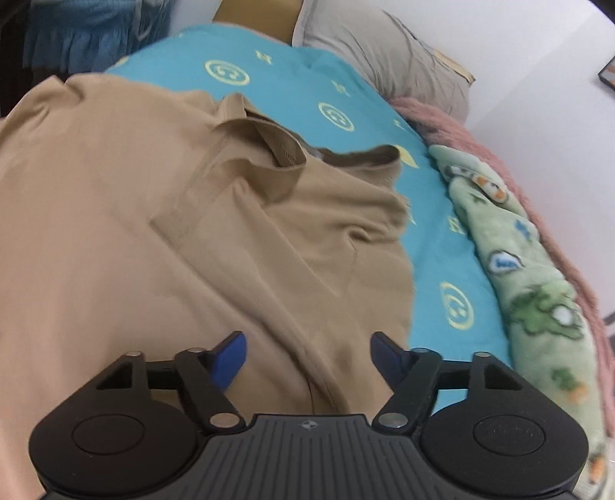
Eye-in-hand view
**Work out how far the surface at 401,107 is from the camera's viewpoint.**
I'd say 685 millimeters.

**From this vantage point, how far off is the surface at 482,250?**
The surface at 482,250 sits about 464 millimeters away.

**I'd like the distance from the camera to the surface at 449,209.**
I'd say 524 millimeters.

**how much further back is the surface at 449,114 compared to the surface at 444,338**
The gap is 465 millimeters.

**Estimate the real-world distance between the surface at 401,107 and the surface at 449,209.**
Around 373 millimeters.

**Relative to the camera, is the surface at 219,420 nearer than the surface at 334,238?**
yes

